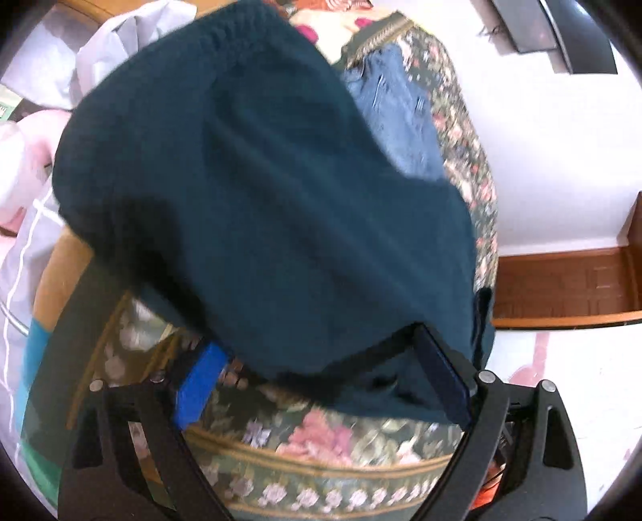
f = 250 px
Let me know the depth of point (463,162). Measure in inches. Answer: 21.7 in.
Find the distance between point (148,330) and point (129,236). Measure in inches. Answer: 2.1 in.
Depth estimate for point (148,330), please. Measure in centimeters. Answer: 10.0 cm.
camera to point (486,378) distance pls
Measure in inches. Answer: 2.5 in.
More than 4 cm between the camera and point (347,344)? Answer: Yes.
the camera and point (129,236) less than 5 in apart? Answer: Yes.
